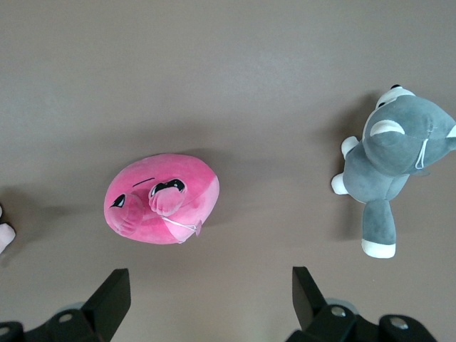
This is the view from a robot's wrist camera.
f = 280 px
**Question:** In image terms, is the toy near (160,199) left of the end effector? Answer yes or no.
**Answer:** yes

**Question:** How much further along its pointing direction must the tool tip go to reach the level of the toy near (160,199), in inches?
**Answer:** About 7.0 inches, forward only.

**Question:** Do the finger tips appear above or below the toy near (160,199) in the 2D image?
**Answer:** In the 2D image, the finger tips are below the toy near (160,199).

